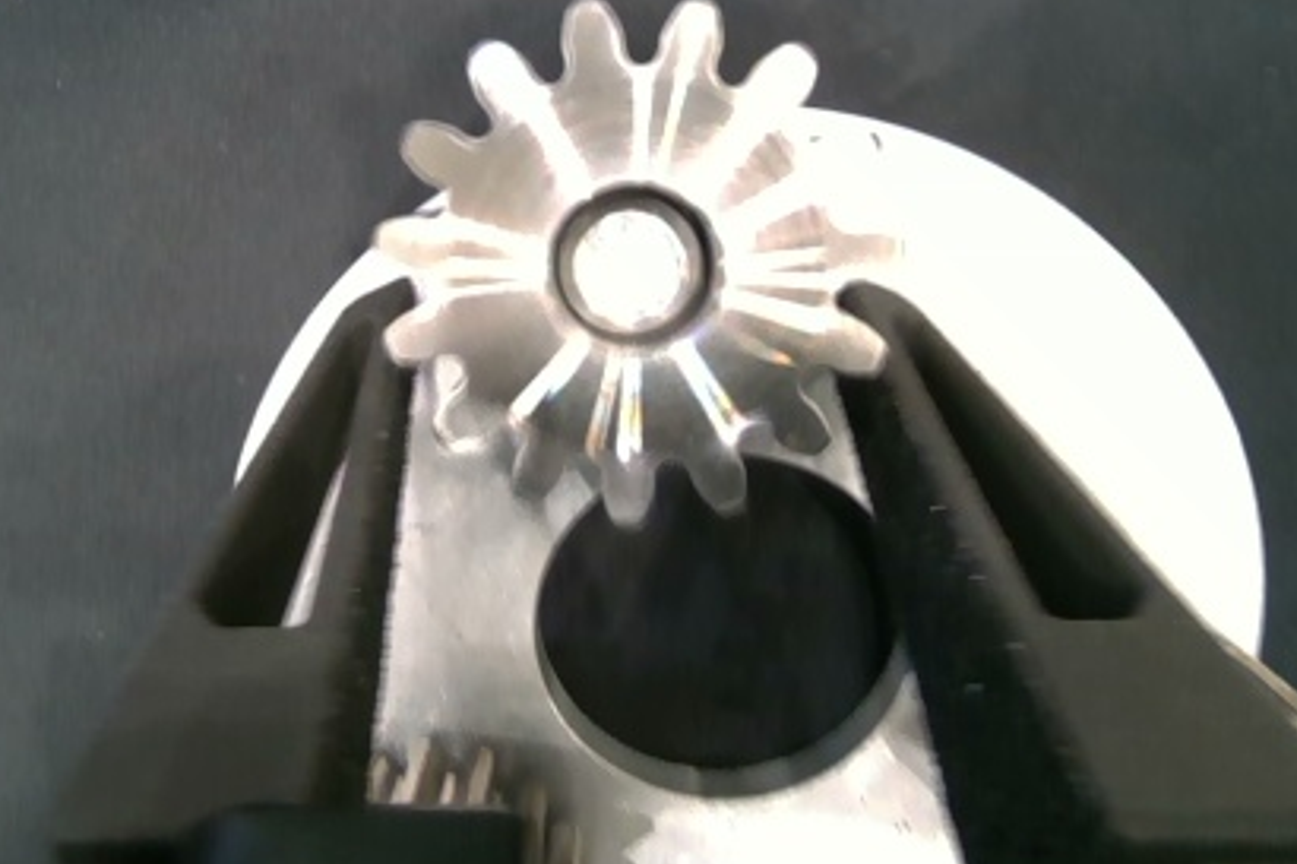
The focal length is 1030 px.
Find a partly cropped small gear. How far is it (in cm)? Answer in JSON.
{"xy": [634, 261], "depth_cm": 10.0}
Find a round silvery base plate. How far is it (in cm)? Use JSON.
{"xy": [1013, 276], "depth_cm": 12.0}
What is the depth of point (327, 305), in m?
0.14
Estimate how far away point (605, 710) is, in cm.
14.2
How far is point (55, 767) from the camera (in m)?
0.16
